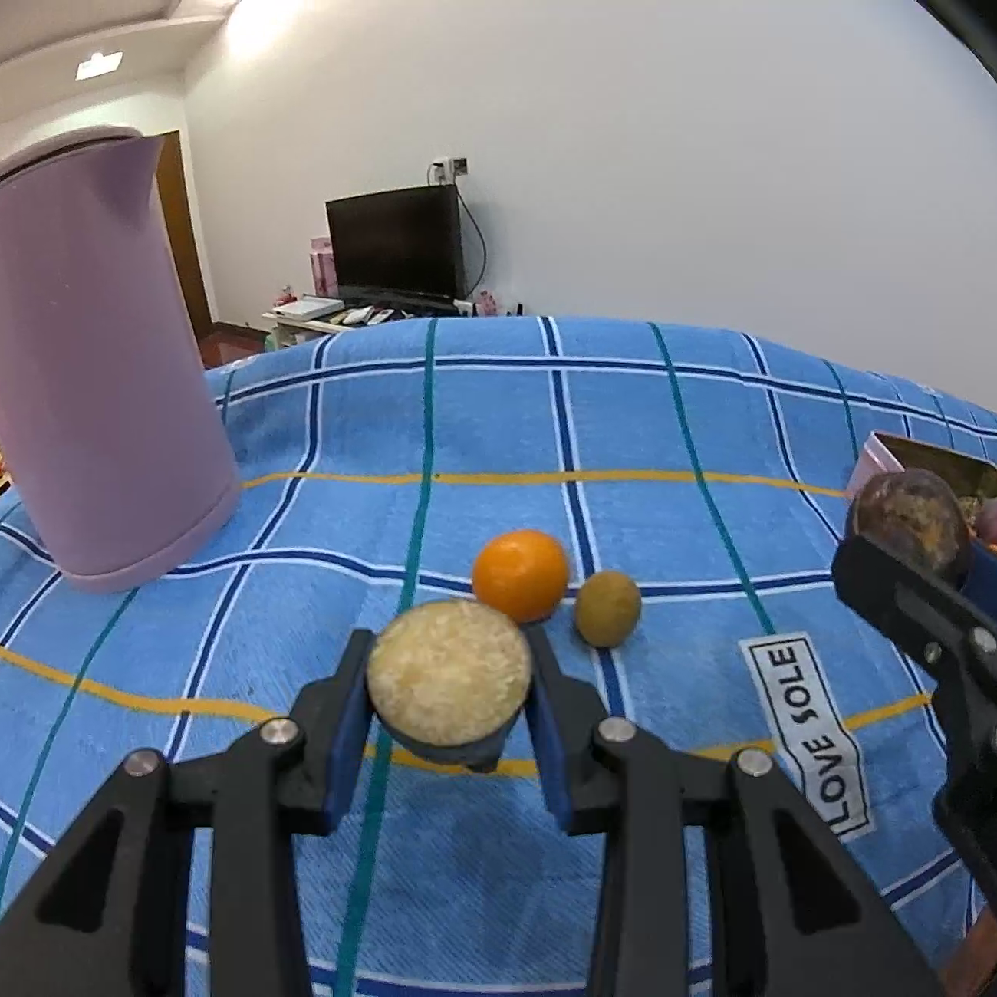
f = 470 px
What depth does the camera see the blue checked cloth at?
Options: 0.292 metres | 0.191 metres
Answer: 0.191 metres
What depth does the camera see the lilac kettle at?
Options: 0.523 metres | 0.284 metres | 0.084 metres | 0.154 metres
Answer: 0.154 metres
What depth does the camera see the small brownish-green fruit @ [607, 608] at?
Options: 0.347 metres | 0.238 metres | 0.163 metres | 0.112 metres
Answer: 0.163 metres
What depth does the camera see the cut half fruit @ [448, 673] at?
Options: 0.058 metres | 0.098 metres | 0.035 metres | 0.164 metres
Answer: 0.098 metres
How far is the blue checked cloth @ [308, 584] from the lilac kettle @ [86, 369]?
Options: 0.022 metres | 0.041 metres | 0.144 metres | 0.077 metres
Answer: 0.144 metres
Determine the physical width of the cut half fruit @ [448, 673].
Options: 0.036 metres | 0.054 metres
Answer: 0.036 metres
Estimate the true distance between the small brownish-green fruit @ [607, 608] and the cut half fruit @ [448, 673].
Options: 0.049 metres | 0.088 metres
Answer: 0.088 metres
